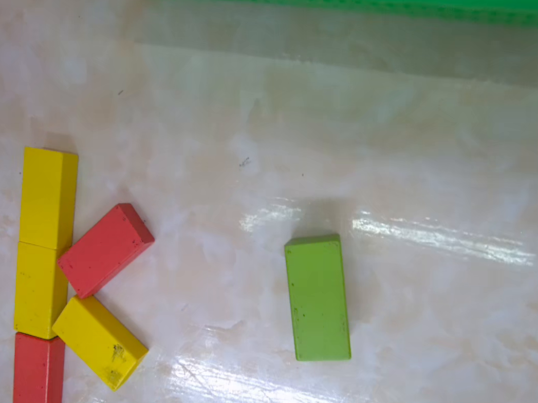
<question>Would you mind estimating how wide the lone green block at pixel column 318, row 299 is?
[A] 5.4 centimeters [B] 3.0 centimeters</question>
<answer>[B] 3.0 centimeters</answer>
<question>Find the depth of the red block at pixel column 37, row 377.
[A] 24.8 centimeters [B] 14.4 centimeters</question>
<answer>[A] 24.8 centimeters</answer>
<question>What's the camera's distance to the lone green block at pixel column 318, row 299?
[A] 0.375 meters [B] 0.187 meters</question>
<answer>[B] 0.187 meters</answer>
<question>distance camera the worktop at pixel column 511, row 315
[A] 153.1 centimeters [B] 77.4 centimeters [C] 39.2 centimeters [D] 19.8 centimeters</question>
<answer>[D] 19.8 centimeters</answer>
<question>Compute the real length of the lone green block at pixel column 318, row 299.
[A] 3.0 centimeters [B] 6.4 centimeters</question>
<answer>[B] 6.4 centimeters</answer>
